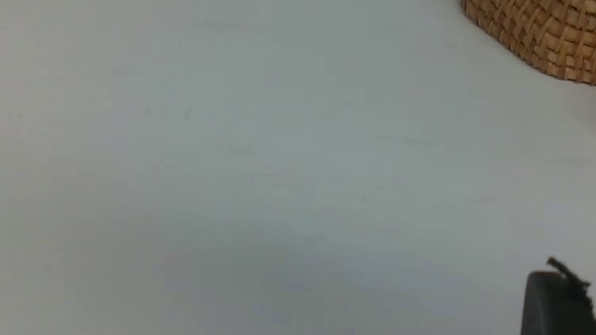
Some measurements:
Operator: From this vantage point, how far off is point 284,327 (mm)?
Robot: 225
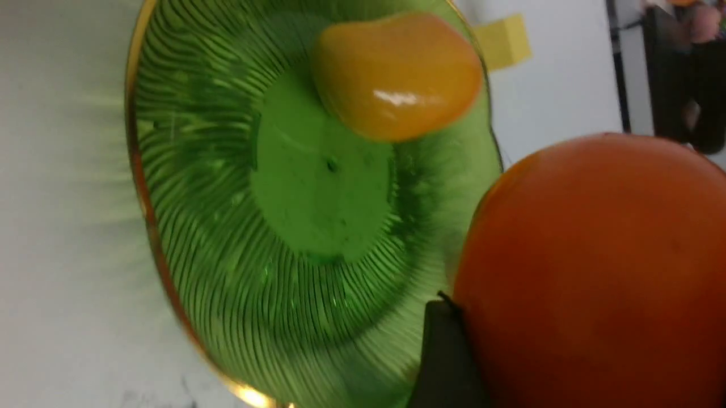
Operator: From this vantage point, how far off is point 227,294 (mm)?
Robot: 241
